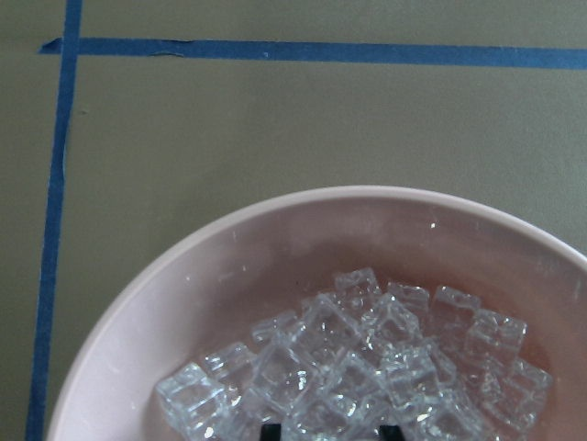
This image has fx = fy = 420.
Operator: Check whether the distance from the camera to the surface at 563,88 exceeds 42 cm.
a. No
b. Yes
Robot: a.
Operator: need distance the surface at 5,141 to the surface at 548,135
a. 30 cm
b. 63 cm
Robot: a.
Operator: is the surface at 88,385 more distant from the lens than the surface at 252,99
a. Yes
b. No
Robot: b.
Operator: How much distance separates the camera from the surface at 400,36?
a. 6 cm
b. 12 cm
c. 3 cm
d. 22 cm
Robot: d.
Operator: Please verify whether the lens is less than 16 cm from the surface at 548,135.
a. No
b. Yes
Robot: a.
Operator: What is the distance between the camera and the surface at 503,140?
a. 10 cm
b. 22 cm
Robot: b.
